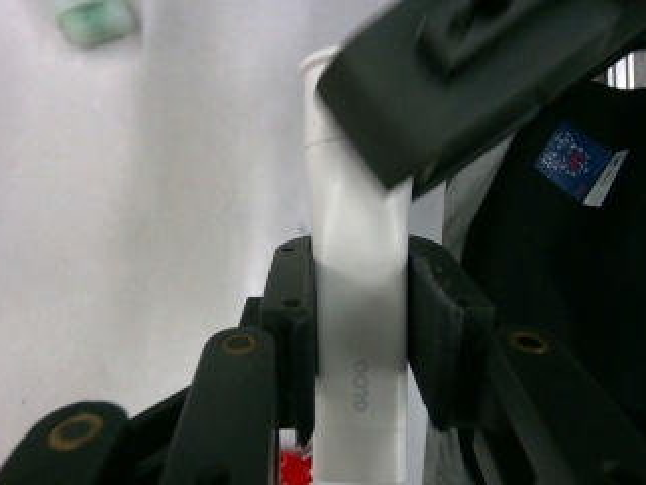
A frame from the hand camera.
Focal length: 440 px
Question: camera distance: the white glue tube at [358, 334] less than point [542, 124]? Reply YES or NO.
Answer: YES

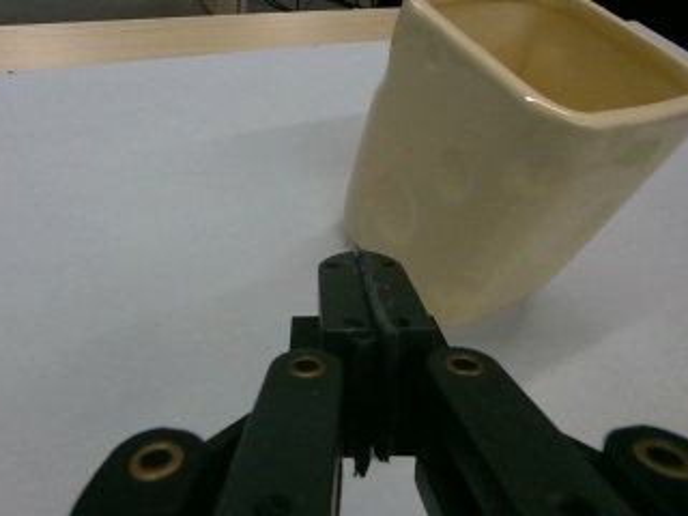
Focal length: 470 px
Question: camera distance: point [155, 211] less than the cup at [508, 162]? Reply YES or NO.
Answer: NO

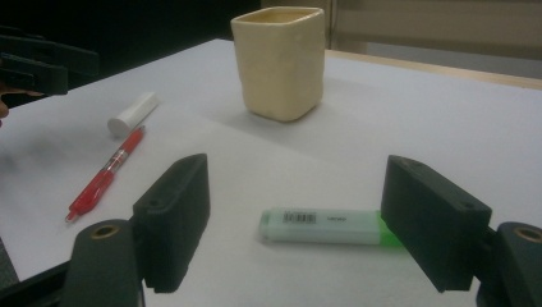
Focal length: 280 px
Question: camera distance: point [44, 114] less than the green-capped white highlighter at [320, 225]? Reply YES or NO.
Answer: NO

